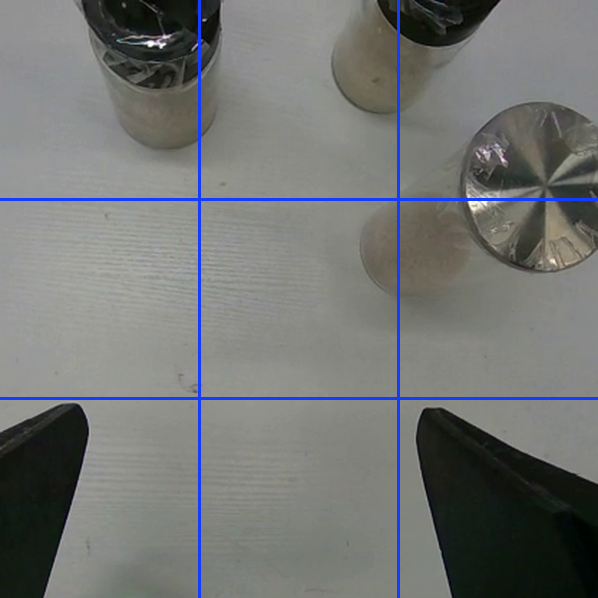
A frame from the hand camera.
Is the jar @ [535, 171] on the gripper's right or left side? right
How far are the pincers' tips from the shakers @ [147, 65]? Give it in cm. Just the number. 17.8
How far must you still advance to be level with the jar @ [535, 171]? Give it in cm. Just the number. 11.1
